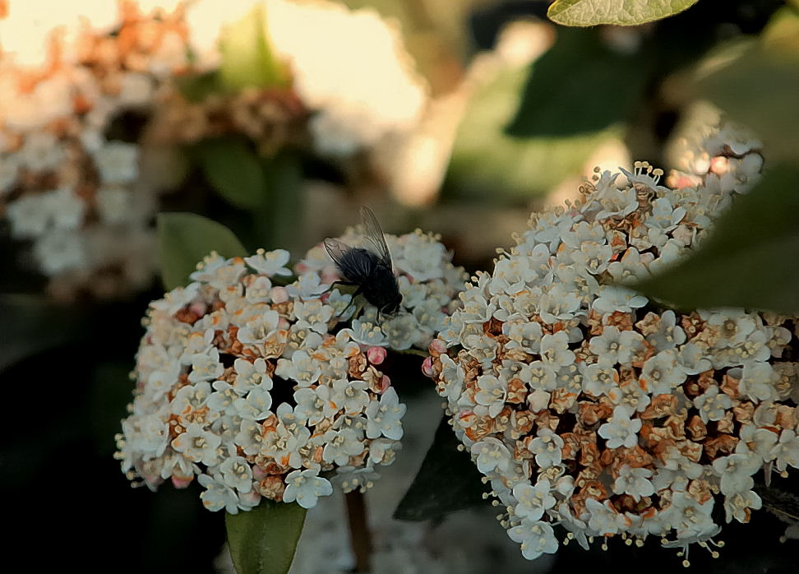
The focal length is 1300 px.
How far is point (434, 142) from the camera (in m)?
0.288
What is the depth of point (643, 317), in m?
0.178
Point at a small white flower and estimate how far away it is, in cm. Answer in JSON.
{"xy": [616, 345], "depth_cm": 17.5}
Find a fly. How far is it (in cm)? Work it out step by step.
Position in the image: (368, 266)
Edge pixels: (361, 207), (389, 314)
Apparent span = sqrt((389 - 361)^2 + (314 - 207)^2) = 111 px
Actual span: about 1.6 cm
Depth = focal length * actual span / apparent span = 1300 * 1.6 / 111 = 18.7 cm
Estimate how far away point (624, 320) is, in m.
0.175
